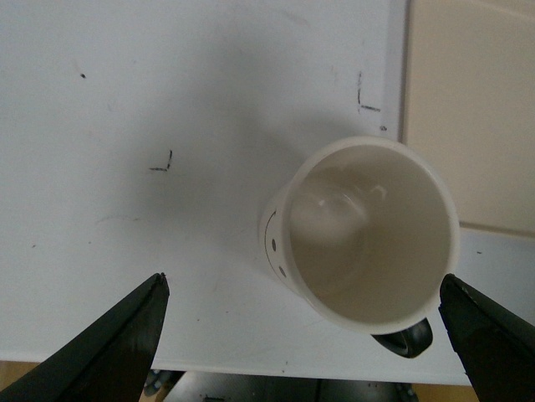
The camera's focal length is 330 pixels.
Camera view: the mug left or right of the gripper? Use a full sentence.
The side of the gripper that the mug is on is the right.
how far forward along the tool axis is the mug relative to the finger tips
Use a full sentence.
Only counting the approach direction, the mug is forward of the fingertip plane by 124 mm.
